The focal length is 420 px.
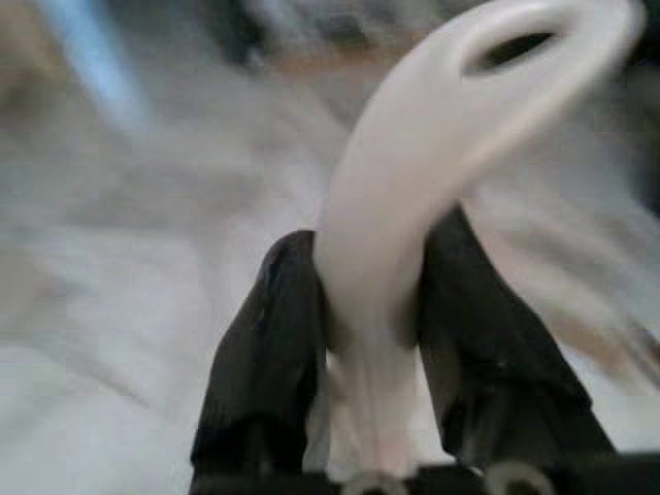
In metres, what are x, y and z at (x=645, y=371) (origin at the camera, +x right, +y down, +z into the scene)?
(0.665, 0.270, 0.877)

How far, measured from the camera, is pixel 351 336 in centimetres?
8.0

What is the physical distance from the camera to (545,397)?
0.262 ft

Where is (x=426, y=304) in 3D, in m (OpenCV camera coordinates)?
(0.016, 0.010, 0.069)

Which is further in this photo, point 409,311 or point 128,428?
point 128,428

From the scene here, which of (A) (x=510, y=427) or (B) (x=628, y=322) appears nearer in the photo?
(A) (x=510, y=427)

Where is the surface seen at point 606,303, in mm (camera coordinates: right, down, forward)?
(645, 140, 966)

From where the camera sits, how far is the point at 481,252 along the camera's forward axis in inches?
2.87

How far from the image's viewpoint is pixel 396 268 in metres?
0.069

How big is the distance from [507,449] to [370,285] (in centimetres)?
4.9

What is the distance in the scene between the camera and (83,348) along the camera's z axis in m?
1.020

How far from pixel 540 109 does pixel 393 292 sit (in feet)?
0.177

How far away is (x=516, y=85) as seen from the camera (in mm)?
90

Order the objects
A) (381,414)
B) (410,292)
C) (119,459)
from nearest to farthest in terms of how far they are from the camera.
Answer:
1. (410,292)
2. (381,414)
3. (119,459)

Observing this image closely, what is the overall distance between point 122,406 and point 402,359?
1004 millimetres

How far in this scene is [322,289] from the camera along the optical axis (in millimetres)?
75

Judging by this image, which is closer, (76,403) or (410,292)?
(410,292)

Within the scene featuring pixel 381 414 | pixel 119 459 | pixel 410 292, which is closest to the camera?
pixel 410 292

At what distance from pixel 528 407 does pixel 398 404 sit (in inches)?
1.12

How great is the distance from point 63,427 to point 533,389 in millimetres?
1085

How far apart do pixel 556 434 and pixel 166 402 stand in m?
0.968

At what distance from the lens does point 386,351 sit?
82mm

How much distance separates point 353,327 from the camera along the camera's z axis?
0.078 metres
